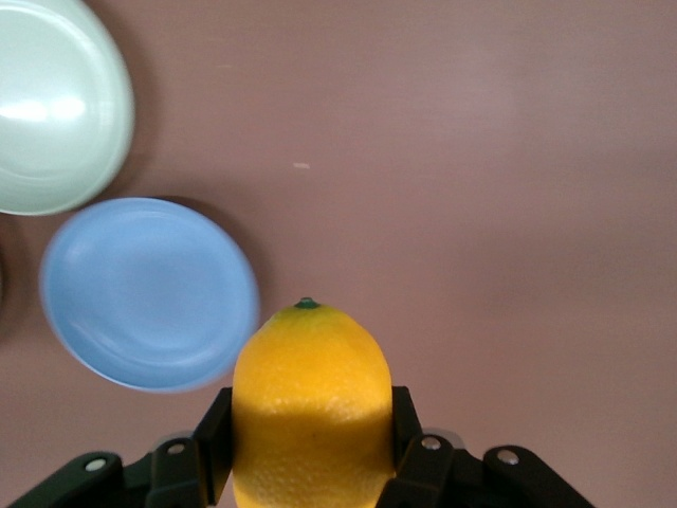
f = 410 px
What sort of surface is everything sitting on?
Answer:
A plain pinkish-brown surface
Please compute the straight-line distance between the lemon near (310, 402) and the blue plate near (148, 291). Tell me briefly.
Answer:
It comes to 327 millimeters.
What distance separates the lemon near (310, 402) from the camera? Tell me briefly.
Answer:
About 124 millimeters.
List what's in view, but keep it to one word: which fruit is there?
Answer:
Lemon
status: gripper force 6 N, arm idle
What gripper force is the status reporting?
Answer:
6 N
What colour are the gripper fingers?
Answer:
The gripper fingers are black.
